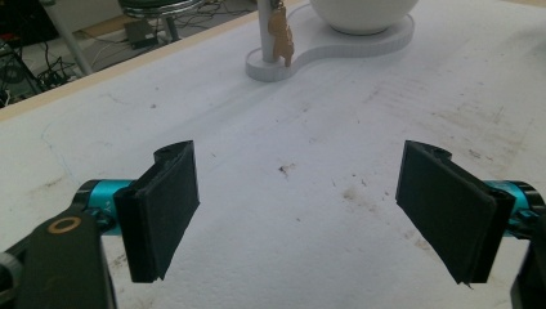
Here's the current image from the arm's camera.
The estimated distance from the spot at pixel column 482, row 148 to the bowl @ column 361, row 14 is 18.4 centimetres.
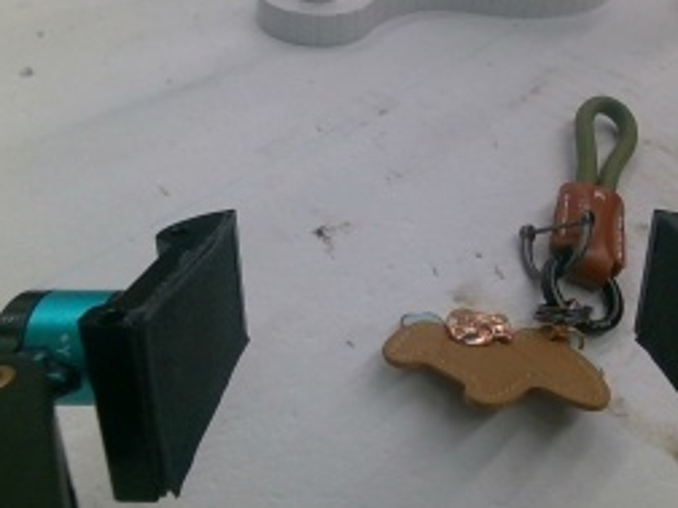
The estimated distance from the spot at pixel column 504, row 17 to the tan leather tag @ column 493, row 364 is 23.0 centimetres.
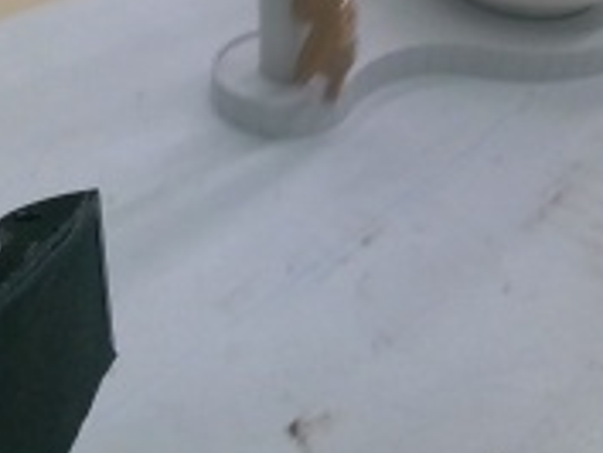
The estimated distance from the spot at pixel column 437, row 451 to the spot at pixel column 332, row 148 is 12.7 centimetres.
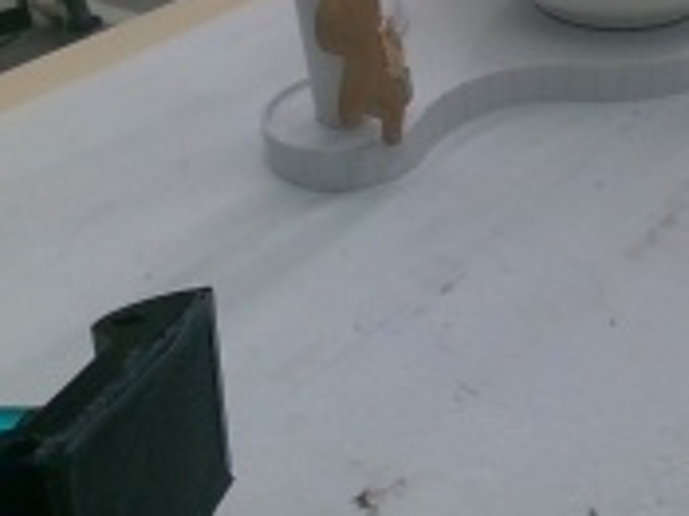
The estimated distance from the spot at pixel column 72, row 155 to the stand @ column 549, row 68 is 17.7 centimetres.
